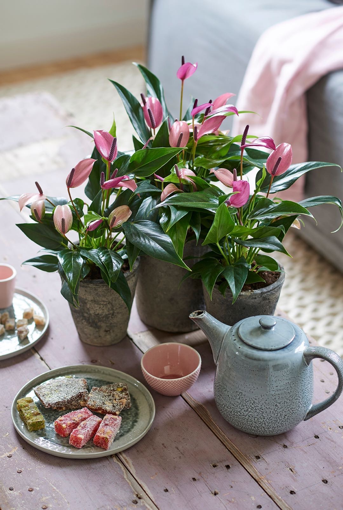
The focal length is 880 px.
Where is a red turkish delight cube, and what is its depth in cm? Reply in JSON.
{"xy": [71, 421], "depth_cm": 126.1}
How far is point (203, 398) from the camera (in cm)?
134.5
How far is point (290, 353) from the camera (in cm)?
121.3
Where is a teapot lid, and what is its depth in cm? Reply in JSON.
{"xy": [266, 332], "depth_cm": 123.5}
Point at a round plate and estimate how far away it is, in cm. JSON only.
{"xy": [98, 379], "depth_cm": 136.1}
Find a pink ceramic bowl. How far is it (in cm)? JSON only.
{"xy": [171, 367], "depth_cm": 139.4}
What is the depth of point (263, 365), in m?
1.210
